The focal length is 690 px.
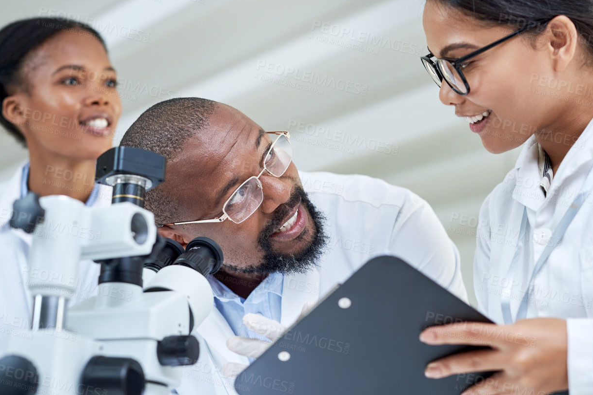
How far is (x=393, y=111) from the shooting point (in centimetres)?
472

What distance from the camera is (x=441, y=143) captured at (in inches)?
211

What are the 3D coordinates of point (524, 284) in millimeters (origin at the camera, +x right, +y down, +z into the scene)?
(448, 171, 1357)

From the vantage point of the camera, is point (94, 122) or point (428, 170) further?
point (428, 170)

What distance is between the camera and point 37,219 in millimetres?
868

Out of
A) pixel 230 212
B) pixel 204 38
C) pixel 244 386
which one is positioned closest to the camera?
pixel 244 386

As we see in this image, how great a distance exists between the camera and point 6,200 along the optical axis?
2341 millimetres

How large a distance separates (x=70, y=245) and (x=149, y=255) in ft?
0.72

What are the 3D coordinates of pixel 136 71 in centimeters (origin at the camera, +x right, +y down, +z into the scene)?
(-103, -81, 441)

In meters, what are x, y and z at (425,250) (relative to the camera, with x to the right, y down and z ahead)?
(0.39, 0.16, 2.07)

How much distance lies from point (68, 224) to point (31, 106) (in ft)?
6.17

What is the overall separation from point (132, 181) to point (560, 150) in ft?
3.14

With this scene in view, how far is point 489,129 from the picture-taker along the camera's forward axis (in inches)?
59.5

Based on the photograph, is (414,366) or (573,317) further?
(573,317)

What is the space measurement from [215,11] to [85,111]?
1.51 meters

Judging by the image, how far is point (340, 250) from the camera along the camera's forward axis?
2.09 metres

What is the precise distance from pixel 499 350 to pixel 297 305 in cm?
99

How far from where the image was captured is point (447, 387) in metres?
1.06

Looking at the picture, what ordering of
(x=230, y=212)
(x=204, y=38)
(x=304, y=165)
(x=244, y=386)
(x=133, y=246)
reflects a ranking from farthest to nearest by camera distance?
(x=304, y=165) > (x=204, y=38) > (x=230, y=212) > (x=244, y=386) > (x=133, y=246)

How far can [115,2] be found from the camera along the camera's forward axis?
12.4ft

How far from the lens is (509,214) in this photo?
1.55m

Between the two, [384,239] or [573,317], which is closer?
[573,317]

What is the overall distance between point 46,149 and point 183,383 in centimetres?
111
